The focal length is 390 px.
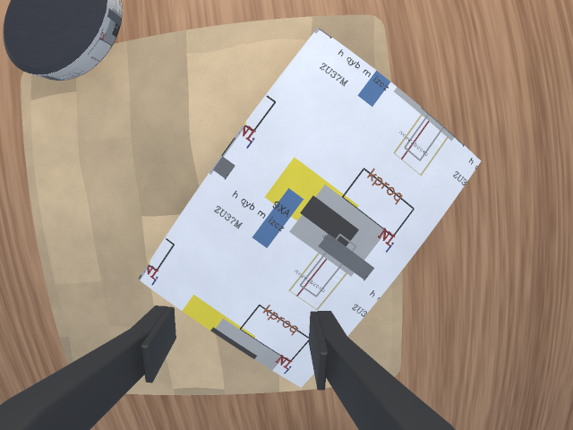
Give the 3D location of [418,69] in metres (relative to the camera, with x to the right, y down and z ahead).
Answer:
(0.090, -0.098, 0.242)

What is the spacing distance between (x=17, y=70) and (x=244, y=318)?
0.253 m

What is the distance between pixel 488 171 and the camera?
0.833 ft

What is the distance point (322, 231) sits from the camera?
23.9 cm

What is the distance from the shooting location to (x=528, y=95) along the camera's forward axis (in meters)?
0.245

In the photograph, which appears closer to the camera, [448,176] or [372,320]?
[448,176]

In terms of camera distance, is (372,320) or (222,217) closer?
(222,217)

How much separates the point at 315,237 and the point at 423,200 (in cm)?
7.3

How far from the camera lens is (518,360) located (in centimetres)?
27.9

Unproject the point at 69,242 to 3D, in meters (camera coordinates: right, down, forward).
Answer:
(-0.158, 0.020, 0.254)

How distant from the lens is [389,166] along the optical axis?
233 mm

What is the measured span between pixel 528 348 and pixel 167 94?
34.7 centimetres

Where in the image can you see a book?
(310, 208)

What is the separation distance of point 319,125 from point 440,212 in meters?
0.096

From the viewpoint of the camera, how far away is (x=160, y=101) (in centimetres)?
24.1

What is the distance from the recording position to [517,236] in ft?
0.859

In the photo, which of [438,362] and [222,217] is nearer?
[222,217]

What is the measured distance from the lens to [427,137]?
231 millimetres

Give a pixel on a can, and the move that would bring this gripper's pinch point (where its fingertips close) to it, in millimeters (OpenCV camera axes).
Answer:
[60,35], offset (-126, -150, 72)
